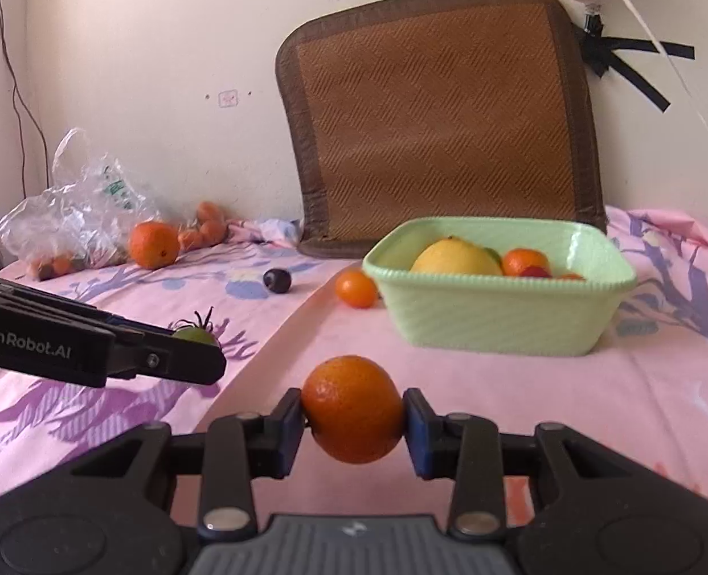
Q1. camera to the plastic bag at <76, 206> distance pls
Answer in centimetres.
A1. 55.7

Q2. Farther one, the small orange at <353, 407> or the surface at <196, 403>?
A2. surface at <196, 403>

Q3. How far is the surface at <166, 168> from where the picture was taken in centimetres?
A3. 65.4

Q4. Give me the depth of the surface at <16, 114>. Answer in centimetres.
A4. 67.0

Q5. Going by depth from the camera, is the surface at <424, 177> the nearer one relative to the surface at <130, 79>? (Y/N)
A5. Y

